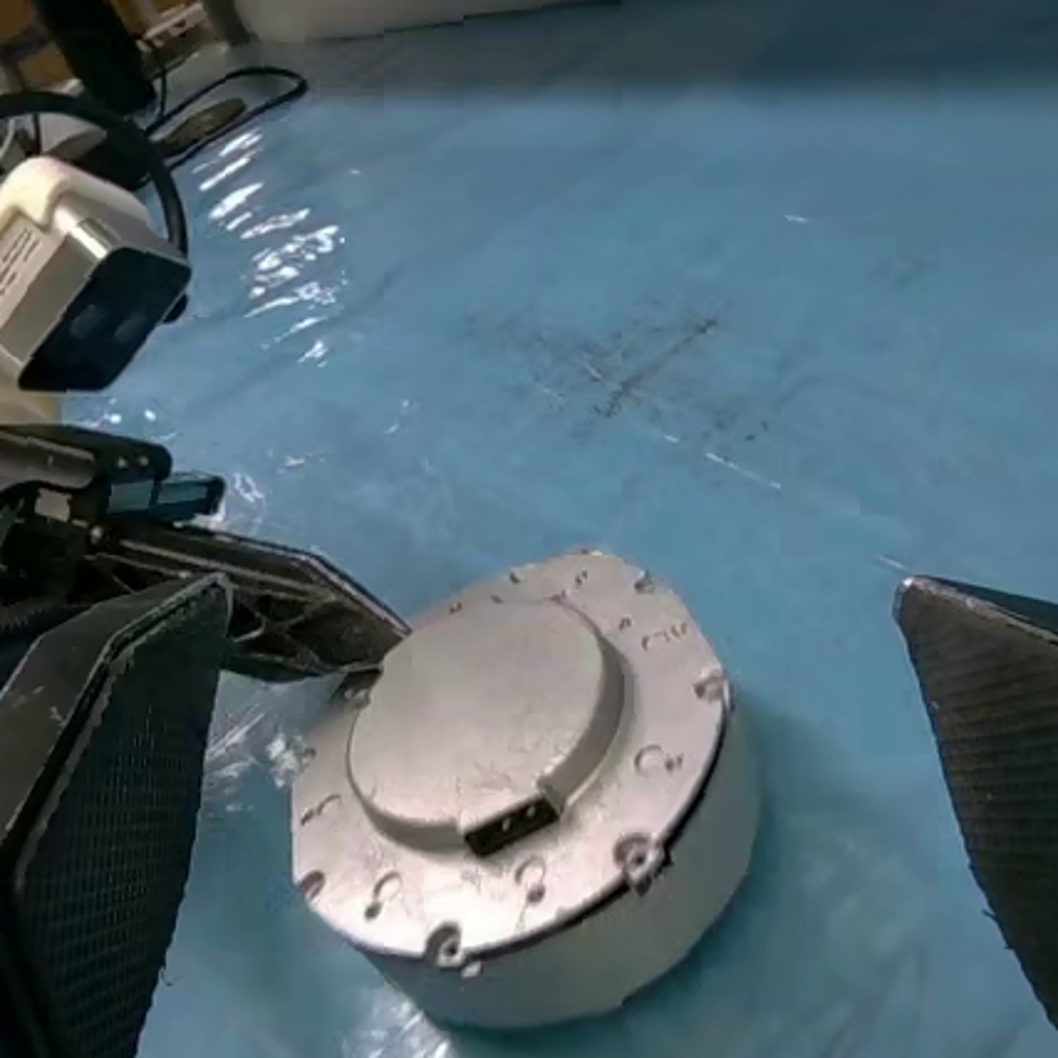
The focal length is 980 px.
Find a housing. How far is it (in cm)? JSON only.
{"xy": [526, 779], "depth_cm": 16.4}
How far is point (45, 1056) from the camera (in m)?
0.062
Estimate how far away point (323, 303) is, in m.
0.488
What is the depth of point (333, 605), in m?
0.207
